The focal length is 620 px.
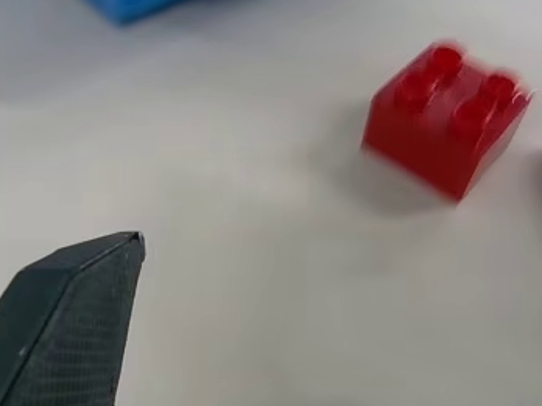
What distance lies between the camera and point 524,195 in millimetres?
156

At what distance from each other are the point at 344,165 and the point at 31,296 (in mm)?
103

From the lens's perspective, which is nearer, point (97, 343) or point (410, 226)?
point (97, 343)

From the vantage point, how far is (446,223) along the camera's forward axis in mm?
150

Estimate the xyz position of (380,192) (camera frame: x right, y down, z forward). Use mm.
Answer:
(28, -3, 156)

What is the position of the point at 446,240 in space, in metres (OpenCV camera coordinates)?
(0.042, 0.009, 0.146)

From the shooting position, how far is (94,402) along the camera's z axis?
0.261ft

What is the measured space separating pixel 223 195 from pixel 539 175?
3.31 inches

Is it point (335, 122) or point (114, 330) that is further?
point (335, 122)

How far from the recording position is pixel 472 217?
15.1 cm

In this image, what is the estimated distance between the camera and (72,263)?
80 millimetres

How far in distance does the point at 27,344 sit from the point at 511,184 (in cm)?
13.0

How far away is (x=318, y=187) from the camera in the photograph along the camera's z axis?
15.7 centimetres

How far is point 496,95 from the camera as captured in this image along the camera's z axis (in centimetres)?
15.3

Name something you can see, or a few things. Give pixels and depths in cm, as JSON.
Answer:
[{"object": "red blocks", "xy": [447, 119], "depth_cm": 15.1}]

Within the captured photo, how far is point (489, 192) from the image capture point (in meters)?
0.157

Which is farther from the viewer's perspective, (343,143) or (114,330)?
(343,143)
